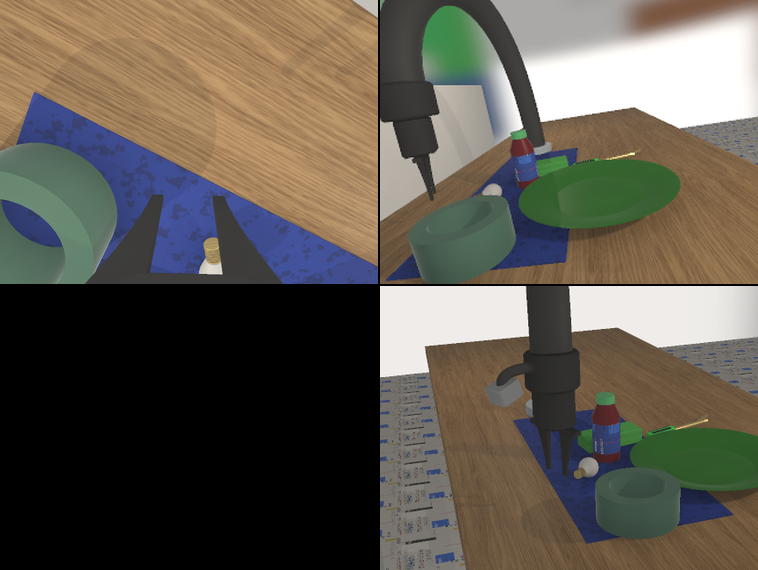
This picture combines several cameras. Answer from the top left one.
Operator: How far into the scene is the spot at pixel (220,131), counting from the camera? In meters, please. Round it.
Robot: 0.18
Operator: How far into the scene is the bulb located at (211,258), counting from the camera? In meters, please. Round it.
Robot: 0.18
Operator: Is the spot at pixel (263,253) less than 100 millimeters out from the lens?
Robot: No.
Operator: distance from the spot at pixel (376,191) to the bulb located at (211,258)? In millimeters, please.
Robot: 136
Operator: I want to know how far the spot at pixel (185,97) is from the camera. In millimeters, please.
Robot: 170
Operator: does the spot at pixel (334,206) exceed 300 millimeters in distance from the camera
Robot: No.
